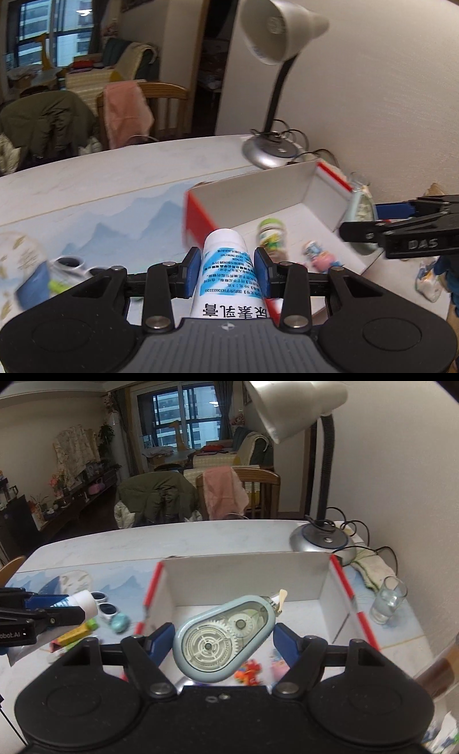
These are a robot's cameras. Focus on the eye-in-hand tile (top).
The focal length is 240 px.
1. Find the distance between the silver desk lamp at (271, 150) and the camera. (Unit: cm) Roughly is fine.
62
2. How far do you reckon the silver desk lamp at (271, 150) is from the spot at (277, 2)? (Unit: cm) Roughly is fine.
39
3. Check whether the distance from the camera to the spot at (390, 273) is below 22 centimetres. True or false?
false
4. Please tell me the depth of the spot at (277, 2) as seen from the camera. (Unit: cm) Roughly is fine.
29
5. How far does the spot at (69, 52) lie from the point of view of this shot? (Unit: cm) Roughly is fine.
314
